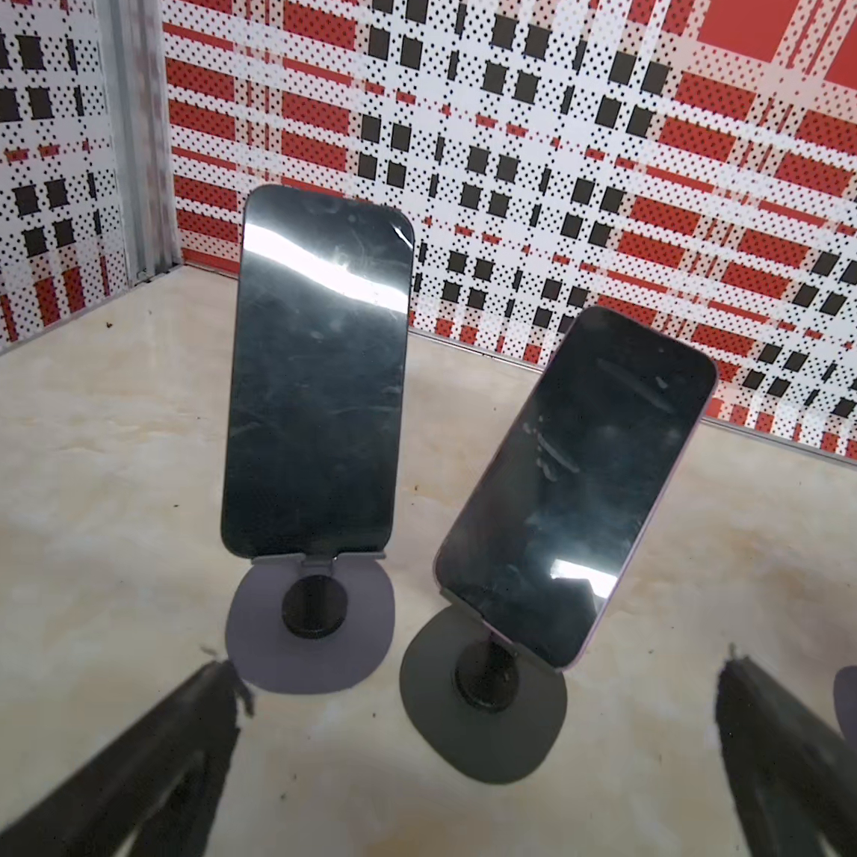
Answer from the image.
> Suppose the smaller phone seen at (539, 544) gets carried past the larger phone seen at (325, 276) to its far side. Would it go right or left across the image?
Left.
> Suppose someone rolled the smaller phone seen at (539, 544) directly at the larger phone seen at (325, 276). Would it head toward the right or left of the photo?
Left.
